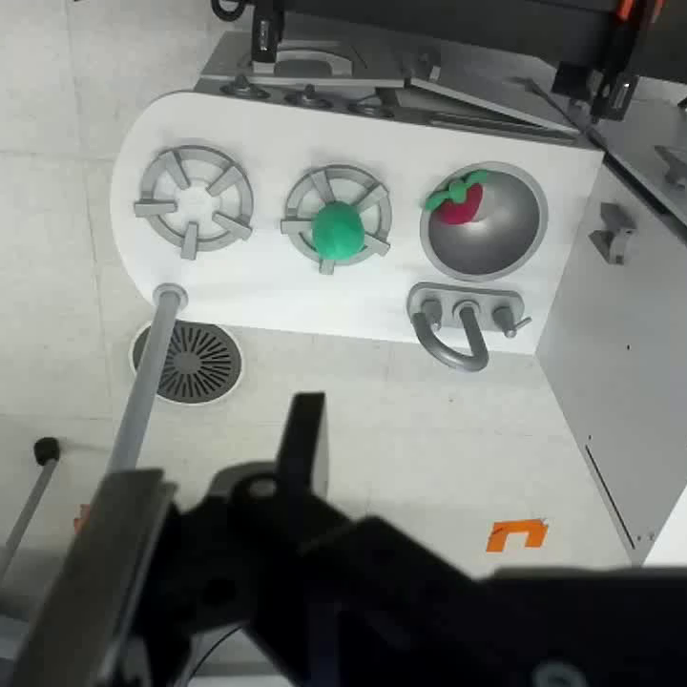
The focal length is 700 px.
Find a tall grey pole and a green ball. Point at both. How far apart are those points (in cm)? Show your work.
Tall grey pole: at (168, 294), depth ≈ 92.6 cm
Green ball: at (338, 230), depth ≈ 82.0 cm
Offset across the image ≈ 24.3 cm
Depth offset = 92.6 − 82.0 = 10.6 cm
Total distance = √(offset across the image² + depth offset²) = √(24.3² + 10.6²) = 26.5 cm
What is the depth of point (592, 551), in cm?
184.6
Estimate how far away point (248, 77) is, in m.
0.85
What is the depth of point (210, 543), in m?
0.11
